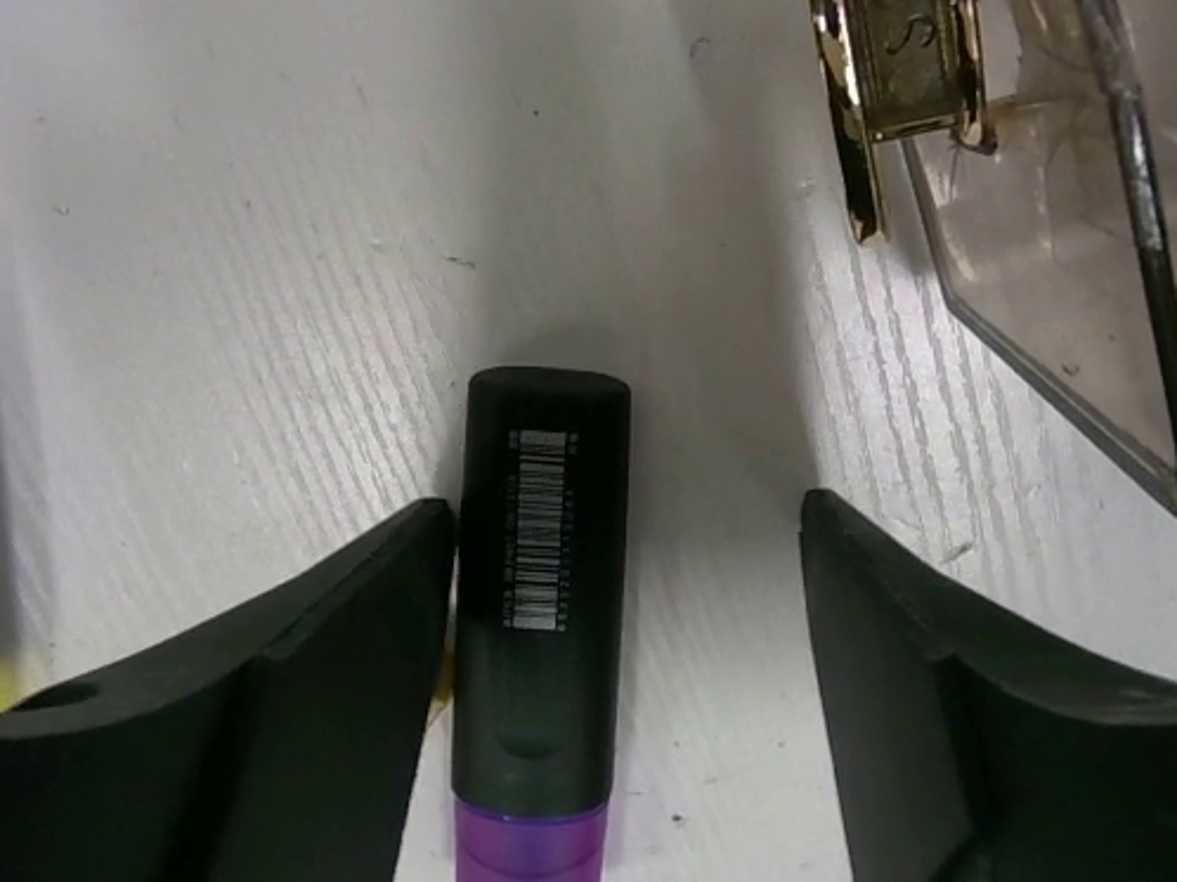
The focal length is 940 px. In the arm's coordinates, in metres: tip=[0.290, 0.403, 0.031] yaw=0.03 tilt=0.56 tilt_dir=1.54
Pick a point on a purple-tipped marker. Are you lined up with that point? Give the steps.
Purple-tipped marker: pixel (547, 431)
Spot straight below the gripper: (626, 512)
Error right in the picture: about -0.010 m
Error up in the picture: about 0.017 m
Picture right, in the arm's axes = (cos(yaw), sin(yaw)) = (cos(0.03), sin(0.03)) = (1.000, 0.030)
Picture up, in the arm's axes = (-sin(yaw), cos(yaw)) = (-0.030, 1.000)
Move = error right * picture right + error up * picture up = -0.010 * (1.000, 0.030) + 0.017 * (-0.030, 1.000) = (-0.011, 0.017) m
Target = tip + move = (0.290, 0.403) + (-0.011, 0.017) = (0.279, 0.420) m
Length of the move = sqrt((-0.011)^2 + 0.017^2) = 0.02025 m
Lined up (within 0.02 m)? 0.02025 >= 0.02, so no
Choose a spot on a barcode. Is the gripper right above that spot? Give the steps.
Barcode: pixel (537, 528)
Spot straight below the gripper: (626, 512)
Error right in the picture: about -0.013 m
Error up in the picture: about 0.002 m
Picture right, in the arm's axes = (cos(yaw), sin(yaw)) = (cos(0.03), sin(0.03)) = (1.000, 0.030)
Picture up, in the arm's axes = (-sin(yaw), cos(yaw)) = (-0.030, 1.000)
Move = error right * picture right + error up * picture up = -0.013 * (1.000, 0.030) + 0.002 * (-0.030, 1.000) = (-0.013, 0.002) m
Target = tip + move = (0.290, 0.403) + (-0.013, 0.002) = (0.277, 0.405) m
Length of the move = sqrt((-0.013)^2 + 0.002^2) = 0.013 m
Lined up (within 0.02 m)? 0.013 < 0.02, so yes
